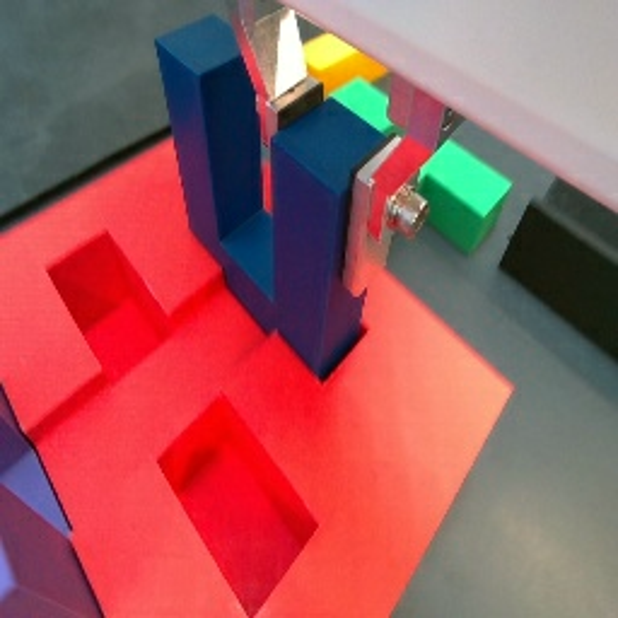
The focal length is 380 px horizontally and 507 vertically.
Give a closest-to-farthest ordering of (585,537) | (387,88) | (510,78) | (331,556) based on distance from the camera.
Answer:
1. (510,78)
2. (331,556)
3. (585,537)
4. (387,88)

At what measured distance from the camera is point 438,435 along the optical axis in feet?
0.531

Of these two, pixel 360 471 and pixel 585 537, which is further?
pixel 585 537

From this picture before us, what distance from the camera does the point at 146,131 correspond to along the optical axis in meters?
0.335

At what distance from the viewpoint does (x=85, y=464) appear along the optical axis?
0.516ft

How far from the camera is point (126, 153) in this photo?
331 mm

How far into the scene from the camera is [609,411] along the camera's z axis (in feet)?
0.768

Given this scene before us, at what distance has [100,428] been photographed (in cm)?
16.5

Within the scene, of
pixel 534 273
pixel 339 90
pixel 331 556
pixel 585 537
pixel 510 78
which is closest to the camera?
pixel 510 78

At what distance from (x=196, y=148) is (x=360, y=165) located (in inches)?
3.32

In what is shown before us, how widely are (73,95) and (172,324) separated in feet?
0.689

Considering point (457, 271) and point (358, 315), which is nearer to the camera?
point (358, 315)

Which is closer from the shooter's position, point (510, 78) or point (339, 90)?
point (510, 78)

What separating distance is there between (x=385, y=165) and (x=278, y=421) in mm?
91

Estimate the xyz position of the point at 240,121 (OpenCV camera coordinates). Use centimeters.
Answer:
(-2.8, -6.4, 17.0)

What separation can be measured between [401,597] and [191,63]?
20.1 centimetres

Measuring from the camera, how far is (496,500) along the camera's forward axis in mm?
204

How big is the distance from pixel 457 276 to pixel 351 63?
0.203m

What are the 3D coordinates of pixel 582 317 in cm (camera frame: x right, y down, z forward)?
(19.2, 0.3, 25.6)

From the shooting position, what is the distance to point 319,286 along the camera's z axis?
14.6cm

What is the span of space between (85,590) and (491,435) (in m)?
0.209

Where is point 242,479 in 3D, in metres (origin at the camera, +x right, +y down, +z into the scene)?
(-0.030, 0.064, 0.192)

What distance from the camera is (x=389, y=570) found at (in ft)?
0.446
